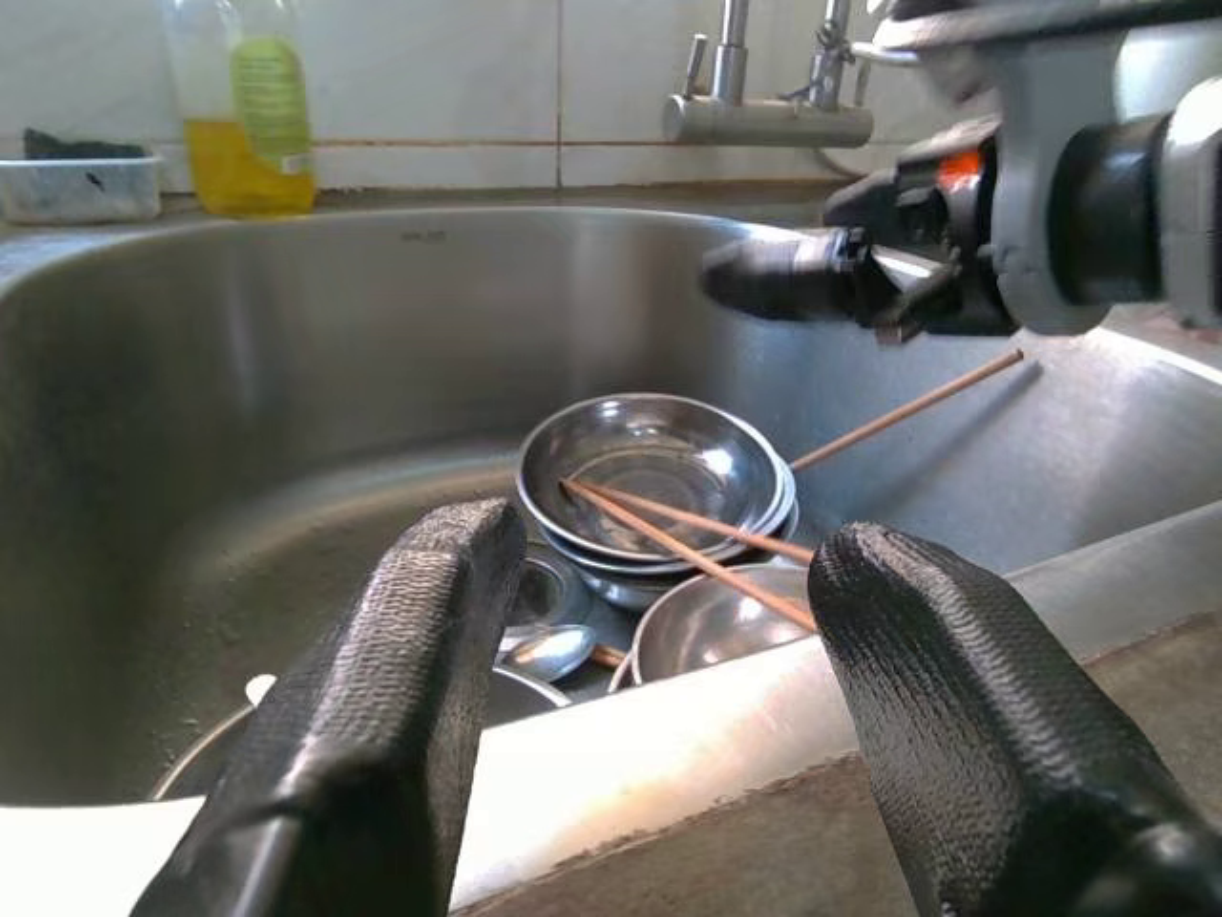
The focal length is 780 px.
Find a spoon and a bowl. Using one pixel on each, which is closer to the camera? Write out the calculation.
Spoon: pixel (548, 654), depth ≈ 43.4 cm
Bowl: pixel (673, 449), depth ≈ 53.7 cm
Comparison: 43.4 < 53.7
Closer: spoon
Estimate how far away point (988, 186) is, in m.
0.212
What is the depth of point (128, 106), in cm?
47.5
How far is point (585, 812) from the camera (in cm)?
10.6
